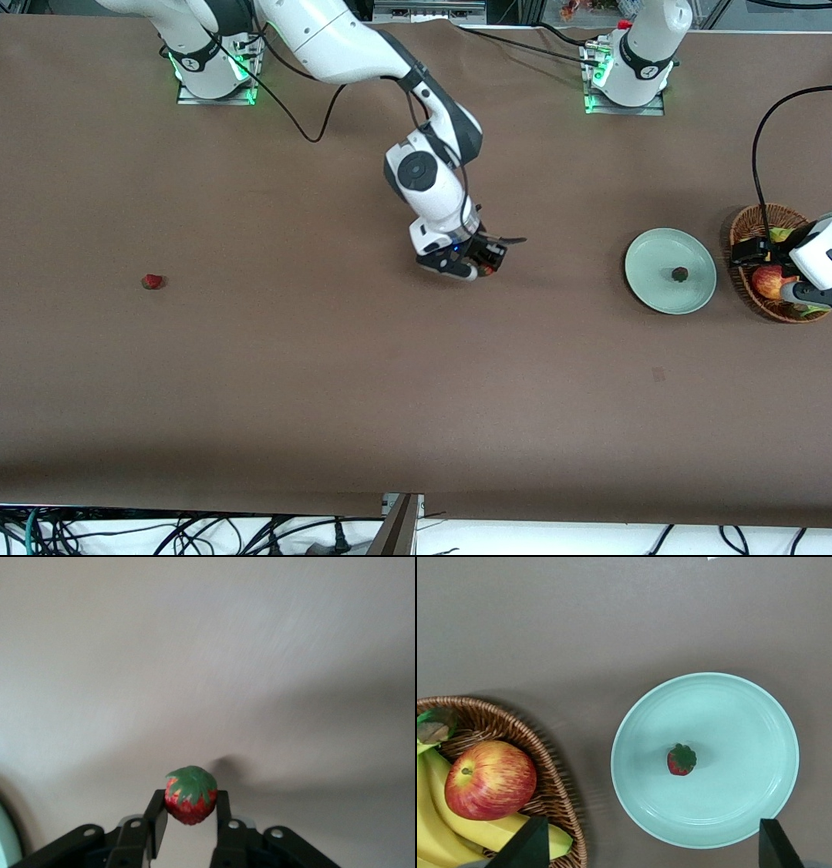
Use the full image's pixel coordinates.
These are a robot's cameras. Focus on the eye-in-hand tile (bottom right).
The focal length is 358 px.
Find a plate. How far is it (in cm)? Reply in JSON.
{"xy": [748, 734], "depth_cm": 38.5}
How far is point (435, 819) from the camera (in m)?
0.331
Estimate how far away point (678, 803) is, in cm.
39.9
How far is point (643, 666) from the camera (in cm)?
37.1
